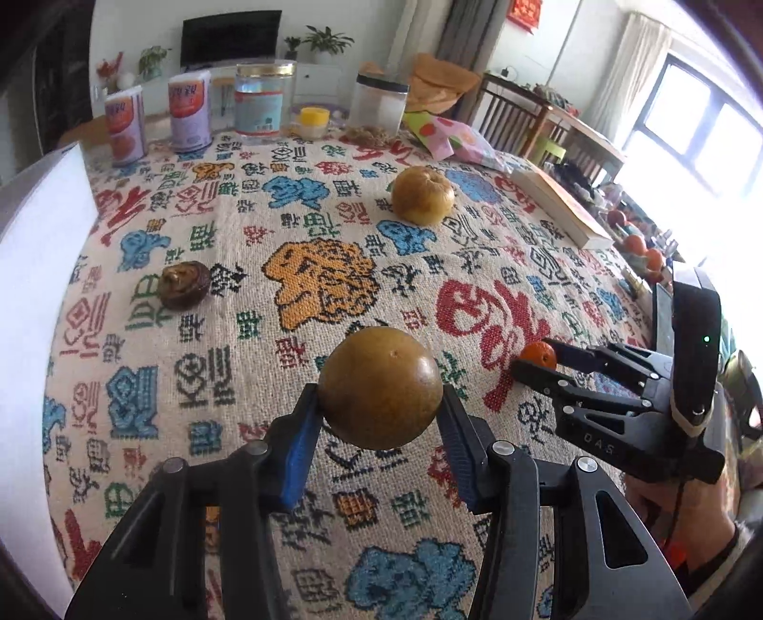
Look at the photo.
What's the actual width across the yellow-brown round fruit at <380, 386>?
~48 millimetres
How far from the camera would you say the yellow-brown round fruit at <380, 386> is?
~106 millimetres
